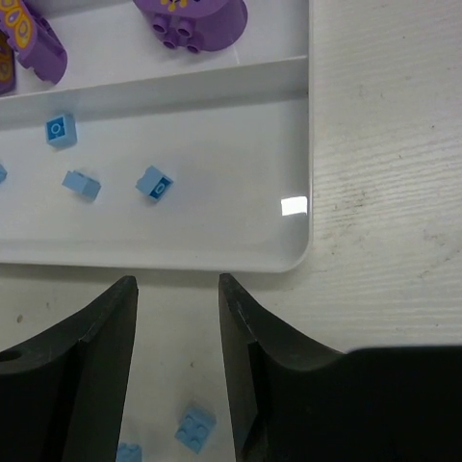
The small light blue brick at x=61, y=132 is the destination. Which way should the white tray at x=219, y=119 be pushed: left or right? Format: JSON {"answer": "left"}
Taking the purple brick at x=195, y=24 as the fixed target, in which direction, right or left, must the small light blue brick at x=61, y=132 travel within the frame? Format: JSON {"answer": "right"}
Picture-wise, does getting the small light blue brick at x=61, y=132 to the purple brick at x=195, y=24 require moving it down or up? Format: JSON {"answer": "up"}
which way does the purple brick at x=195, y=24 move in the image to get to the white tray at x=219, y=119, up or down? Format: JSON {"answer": "down"}
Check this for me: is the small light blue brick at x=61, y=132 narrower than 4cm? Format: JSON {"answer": true}
